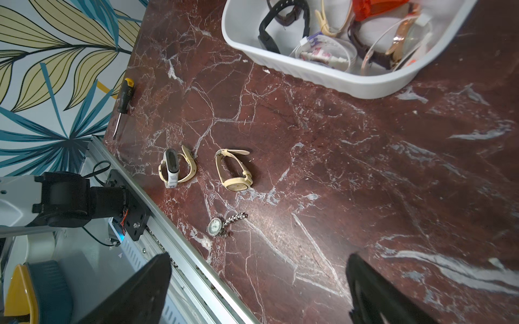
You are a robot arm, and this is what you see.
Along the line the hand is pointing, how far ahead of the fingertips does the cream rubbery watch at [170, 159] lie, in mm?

220

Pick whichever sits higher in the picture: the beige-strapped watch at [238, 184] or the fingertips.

The beige-strapped watch at [238, 184]

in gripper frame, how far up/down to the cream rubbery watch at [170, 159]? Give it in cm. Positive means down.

5.3

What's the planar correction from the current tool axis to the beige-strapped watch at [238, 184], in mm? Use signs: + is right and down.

-24, 52

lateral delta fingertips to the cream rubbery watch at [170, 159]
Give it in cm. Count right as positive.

-14.9

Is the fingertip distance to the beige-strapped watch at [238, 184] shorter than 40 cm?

Yep

